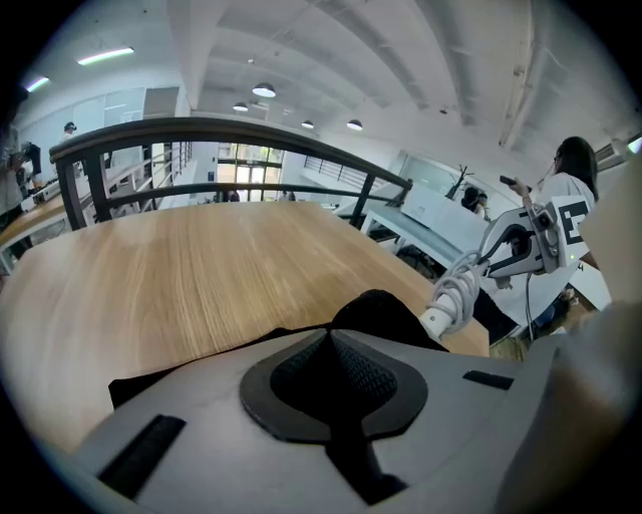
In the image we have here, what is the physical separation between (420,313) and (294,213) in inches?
17.99

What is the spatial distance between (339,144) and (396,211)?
5.879 m

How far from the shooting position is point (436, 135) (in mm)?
3105

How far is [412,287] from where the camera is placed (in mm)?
340

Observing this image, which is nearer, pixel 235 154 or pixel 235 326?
pixel 235 326

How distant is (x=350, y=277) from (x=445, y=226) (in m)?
0.971

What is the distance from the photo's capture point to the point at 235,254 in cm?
26.6

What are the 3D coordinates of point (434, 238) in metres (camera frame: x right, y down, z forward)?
(0.711, -0.105, 0.860)

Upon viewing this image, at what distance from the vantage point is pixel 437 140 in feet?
10.358

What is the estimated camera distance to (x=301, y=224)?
0.442 m

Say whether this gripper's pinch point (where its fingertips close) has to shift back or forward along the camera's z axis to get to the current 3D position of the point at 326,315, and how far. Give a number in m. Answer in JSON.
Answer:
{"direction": "forward", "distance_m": 0.109}

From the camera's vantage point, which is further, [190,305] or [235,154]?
[235,154]

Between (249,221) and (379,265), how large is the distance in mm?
363

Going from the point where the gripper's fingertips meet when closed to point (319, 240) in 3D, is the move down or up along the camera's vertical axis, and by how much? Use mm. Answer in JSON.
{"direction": "up", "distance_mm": 91}

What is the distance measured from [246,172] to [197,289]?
22.190ft

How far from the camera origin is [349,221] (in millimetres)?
1191

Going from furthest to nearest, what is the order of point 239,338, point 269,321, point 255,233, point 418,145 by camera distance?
point 418,145, point 255,233, point 269,321, point 239,338

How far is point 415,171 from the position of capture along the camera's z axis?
4.467m

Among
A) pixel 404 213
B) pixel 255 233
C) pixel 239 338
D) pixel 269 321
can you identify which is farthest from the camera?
pixel 404 213

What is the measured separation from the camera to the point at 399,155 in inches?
170.11

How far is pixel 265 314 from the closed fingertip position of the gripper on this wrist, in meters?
0.125

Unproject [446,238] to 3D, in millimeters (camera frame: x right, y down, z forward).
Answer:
(822, -110, 864)

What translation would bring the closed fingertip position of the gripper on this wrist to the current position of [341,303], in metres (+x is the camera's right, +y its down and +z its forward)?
(0.019, 0.028, 0.135)

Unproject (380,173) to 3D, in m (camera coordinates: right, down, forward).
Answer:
(0.405, -0.594, 0.995)

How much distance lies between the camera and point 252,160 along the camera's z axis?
16.967ft

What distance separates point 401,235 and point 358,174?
519.1 centimetres

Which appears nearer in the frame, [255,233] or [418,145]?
[255,233]
